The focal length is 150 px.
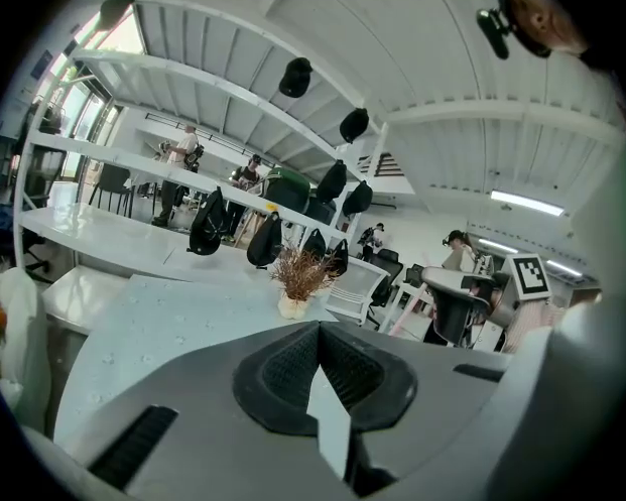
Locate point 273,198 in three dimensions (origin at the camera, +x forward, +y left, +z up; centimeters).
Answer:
(80.1, 21.7, 29.0)

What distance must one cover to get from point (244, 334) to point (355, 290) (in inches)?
40.77

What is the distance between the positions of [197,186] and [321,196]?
59.1cm

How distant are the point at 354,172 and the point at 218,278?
96.9cm

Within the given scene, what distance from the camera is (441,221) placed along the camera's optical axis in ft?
10.677

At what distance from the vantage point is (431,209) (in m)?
3.393

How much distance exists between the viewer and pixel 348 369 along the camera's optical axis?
7.6 centimetres

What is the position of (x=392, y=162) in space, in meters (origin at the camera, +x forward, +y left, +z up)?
(3.724, -2.293, 2.537)

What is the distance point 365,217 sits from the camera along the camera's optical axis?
4.926 m

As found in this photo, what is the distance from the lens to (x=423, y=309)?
3.109 metres

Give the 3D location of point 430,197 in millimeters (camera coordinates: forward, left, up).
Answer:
(3061, -2895, 1313)

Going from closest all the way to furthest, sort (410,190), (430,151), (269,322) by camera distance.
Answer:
(269,322) → (430,151) → (410,190)

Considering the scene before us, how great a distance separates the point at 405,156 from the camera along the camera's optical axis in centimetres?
212.4

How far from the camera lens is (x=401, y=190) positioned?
3.376 meters

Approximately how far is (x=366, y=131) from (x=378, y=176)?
3583 mm

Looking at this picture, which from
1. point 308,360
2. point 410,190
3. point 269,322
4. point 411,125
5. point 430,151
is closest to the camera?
point 308,360

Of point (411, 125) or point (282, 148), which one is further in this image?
point (411, 125)

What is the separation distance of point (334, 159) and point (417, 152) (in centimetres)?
235.6

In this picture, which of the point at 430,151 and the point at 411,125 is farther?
the point at 430,151

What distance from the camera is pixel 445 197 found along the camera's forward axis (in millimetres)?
2734

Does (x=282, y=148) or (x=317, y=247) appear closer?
(x=317, y=247)

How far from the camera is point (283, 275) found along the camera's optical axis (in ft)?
1.569

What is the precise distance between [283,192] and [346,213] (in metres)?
0.411
